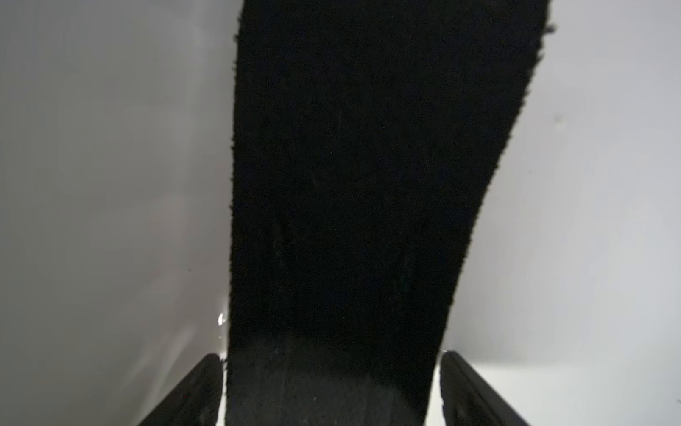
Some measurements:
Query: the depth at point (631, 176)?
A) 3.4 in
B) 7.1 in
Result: A) 3.4 in
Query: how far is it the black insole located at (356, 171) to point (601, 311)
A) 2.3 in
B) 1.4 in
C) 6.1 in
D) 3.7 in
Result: D) 3.7 in
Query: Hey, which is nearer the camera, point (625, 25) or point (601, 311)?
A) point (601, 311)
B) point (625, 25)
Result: B) point (625, 25)
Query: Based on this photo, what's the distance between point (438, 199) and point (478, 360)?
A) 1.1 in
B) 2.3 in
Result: B) 2.3 in
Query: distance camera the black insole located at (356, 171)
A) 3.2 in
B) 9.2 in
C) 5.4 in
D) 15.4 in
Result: A) 3.2 in
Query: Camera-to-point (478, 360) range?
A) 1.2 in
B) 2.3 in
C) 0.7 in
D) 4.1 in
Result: D) 4.1 in
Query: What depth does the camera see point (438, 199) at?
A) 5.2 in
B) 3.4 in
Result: B) 3.4 in
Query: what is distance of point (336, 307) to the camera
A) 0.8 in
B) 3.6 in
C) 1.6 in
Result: B) 3.6 in
